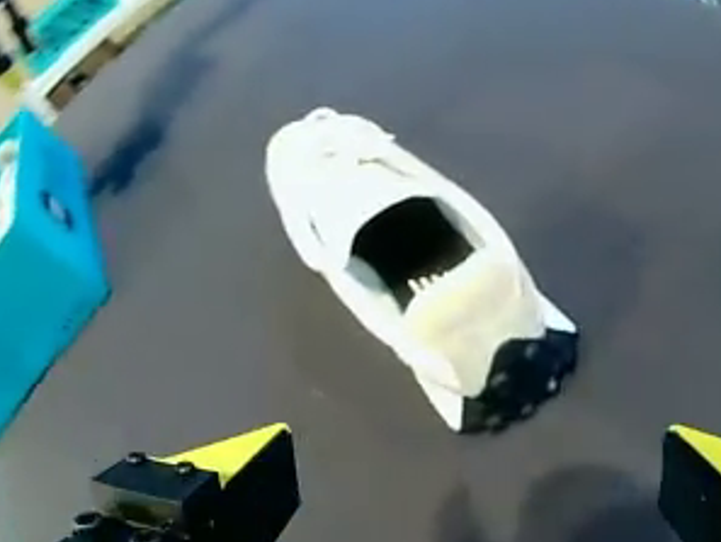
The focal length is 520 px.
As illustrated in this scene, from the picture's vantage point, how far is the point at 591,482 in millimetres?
243

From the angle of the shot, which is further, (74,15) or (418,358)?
(74,15)

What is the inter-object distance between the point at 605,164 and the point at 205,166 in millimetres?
411

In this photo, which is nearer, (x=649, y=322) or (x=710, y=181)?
(x=649, y=322)

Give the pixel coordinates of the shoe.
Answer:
(416, 266)

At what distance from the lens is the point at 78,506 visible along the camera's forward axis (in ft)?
1.284

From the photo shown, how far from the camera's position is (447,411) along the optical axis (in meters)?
0.287

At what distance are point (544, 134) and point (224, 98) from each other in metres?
0.414

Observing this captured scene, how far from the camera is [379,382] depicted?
331 mm

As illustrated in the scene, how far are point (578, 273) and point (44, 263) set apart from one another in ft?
1.574

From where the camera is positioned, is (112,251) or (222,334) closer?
(222,334)

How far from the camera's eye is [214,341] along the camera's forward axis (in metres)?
0.411

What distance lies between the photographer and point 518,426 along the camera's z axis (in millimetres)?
277

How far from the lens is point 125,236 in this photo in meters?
0.550

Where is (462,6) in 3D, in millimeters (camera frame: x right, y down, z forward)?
(103, -296, 513)

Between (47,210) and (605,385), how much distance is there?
55.4cm

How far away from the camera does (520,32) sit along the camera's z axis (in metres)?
0.449

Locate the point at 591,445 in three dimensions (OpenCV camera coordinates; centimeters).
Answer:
(12.3, 10.0, 25.3)
